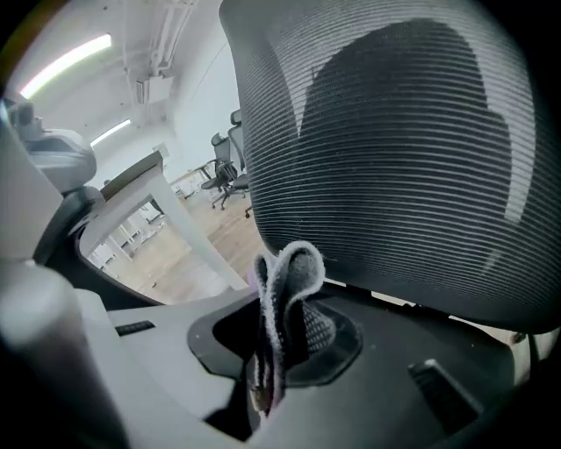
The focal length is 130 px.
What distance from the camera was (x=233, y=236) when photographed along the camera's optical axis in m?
1.248

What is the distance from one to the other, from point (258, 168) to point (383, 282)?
168 mm

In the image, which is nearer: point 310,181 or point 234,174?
point 310,181

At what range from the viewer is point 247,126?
11.1 centimetres

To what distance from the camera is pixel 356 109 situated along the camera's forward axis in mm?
59

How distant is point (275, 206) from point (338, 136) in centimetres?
8.6

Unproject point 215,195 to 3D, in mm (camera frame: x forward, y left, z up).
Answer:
(2586, 1362, 615)

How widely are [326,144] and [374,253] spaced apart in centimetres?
9.3

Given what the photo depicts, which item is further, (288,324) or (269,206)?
(269,206)

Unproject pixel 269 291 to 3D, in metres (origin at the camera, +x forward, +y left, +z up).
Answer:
(0.080, 0.007, -0.043)

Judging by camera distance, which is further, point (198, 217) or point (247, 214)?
point (198, 217)

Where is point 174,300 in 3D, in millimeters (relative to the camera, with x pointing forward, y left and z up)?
(794, 832, -598)

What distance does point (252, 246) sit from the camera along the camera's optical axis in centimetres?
104.7

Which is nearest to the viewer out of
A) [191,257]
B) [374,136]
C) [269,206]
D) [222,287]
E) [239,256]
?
[374,136]

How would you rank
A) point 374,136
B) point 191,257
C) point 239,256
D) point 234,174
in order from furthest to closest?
point 234,174 → point 191,257 → point 239,256 → point 374,136

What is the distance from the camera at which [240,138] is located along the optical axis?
1287 millimetres

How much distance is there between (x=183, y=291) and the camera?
2.784 feet

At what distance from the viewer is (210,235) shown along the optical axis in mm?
1406

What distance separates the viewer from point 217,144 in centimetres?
185.0

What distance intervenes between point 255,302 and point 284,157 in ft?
0.369

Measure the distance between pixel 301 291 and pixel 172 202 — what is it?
14.40 inches

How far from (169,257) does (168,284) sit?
506 mm

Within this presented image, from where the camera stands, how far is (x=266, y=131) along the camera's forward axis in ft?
0.336
